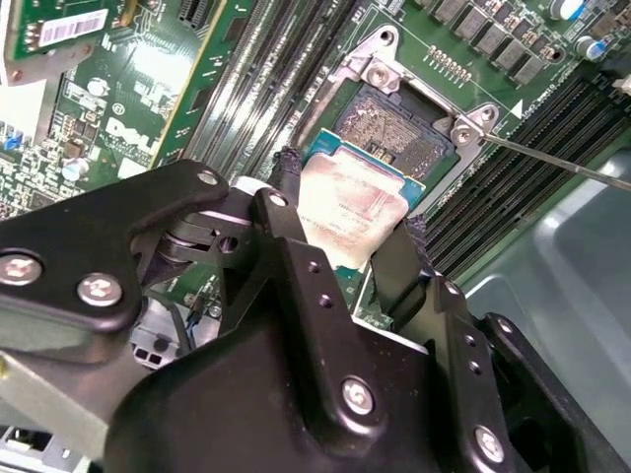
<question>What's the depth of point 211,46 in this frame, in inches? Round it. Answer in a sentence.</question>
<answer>The distance from the camera to point 211,46 is 5 inches.</answer>
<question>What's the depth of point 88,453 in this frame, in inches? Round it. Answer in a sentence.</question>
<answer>The distance from the camera to point 88,453 is 2 inches.</answer>
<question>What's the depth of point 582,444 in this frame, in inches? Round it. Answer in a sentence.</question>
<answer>The distance from the camera to point 582,444 is 3 inches.</answer>
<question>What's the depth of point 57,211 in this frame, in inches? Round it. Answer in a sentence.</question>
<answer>The distance from the camera to point 57,211 is 3 inches.</answer>
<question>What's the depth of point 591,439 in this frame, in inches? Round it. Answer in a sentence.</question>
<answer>The distance from the camera to point 591,439 is 3 inches.</answer>
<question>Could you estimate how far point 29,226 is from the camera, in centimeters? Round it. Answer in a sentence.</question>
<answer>The distance between the lens and point 29,226 is 6 centimeters.</answer>
